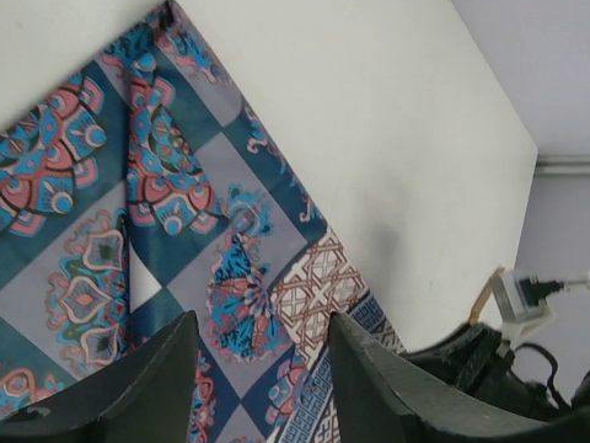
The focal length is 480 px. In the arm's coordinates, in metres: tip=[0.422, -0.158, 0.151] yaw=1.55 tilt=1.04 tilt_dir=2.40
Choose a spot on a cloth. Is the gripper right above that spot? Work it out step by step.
Cloth: pixel (139, 202)
Spot straight below the gripper: (62, 268)
Error right in the image ≈ 0.037 m
Error up in the image ≈ 0.031 m
Image right, in the arm's axes = (cos(yaw), sin(yaw)) = (cos(1.55), sin(1.55)) = (0.021, 1.000)
Image up, in the arm's axes = (-sin(yaw), cos(yaw)) = (-1.000, 0.021)
Move = error right × image right + error up × image up = 0.037 × (0.021, 1.000) + 0.031 × (-1.000, 0.021) = (-0.030, 0.038) m
Goal = tip + move = (0.422, -0.158) + (-0.030, 0.038) = (0.392, -0.120) m
Length of the move = √((-0.030)² + 0.038²) = 0.048 m
Lined up (within 0.02 m)? 0.048 ≥ 0.02, so no
